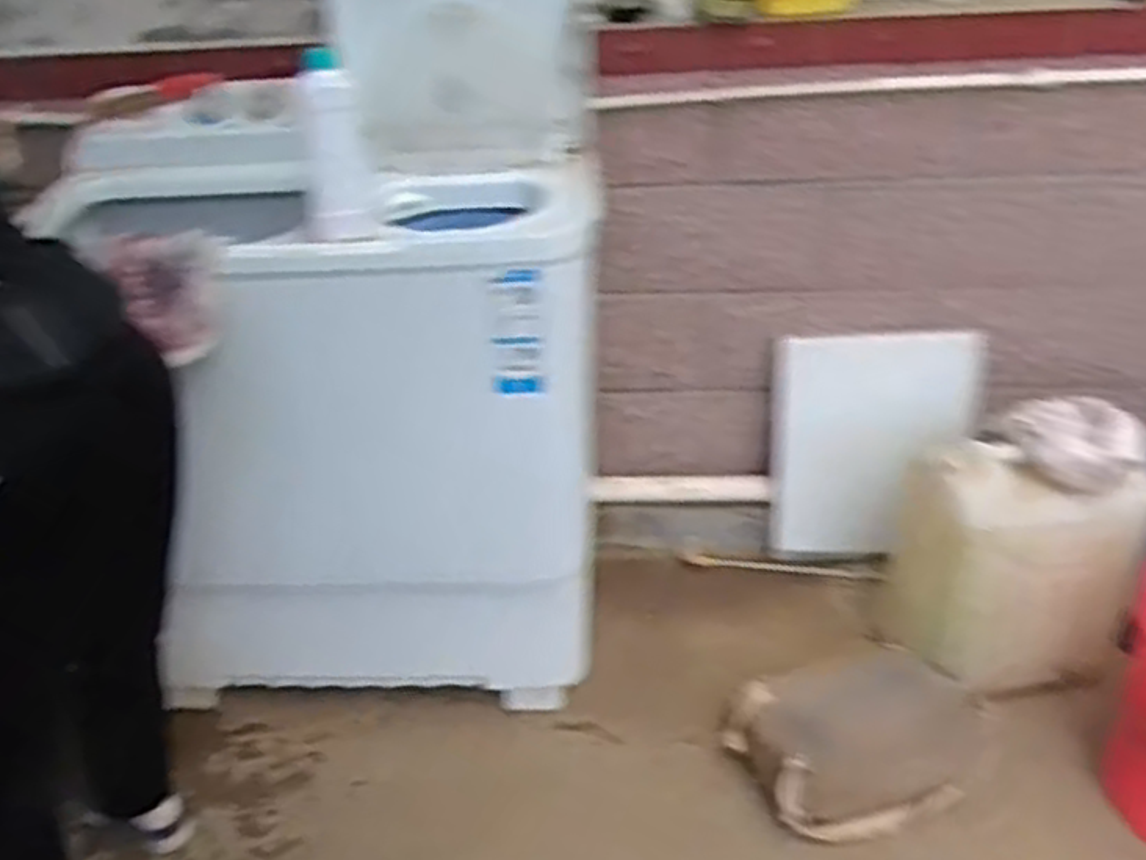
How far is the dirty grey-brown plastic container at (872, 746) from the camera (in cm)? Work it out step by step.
Edges: (720, 741), (991, 741)
Physical span ≈ 41.4 cm
Apparent span = 991 − 720 = 271 px
Focal length ≈ 1120 px
Depth = focal length × physical span ÷ apparent span = 1120 × 41.4 ÷ 271 = 171.1 cm
